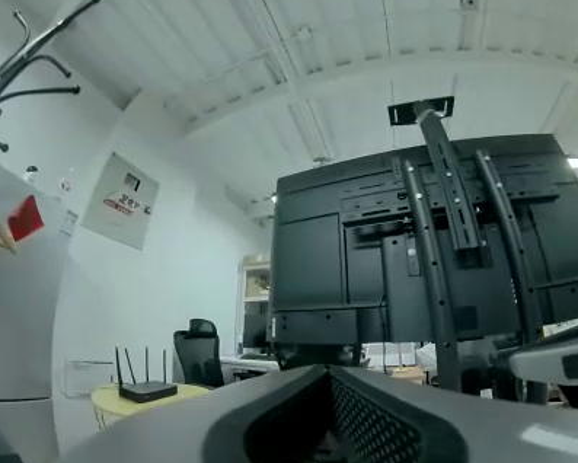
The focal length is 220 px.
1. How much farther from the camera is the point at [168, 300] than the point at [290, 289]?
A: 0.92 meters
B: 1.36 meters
A
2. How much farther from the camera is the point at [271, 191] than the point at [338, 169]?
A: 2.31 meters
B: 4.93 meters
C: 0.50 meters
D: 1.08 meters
A
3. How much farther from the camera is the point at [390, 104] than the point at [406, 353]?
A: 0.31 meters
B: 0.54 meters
B
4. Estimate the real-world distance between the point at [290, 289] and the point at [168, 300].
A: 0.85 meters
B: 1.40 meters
B
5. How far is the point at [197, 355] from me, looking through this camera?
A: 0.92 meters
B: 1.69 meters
B
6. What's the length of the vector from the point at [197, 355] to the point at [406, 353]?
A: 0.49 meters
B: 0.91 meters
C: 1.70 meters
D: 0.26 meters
C
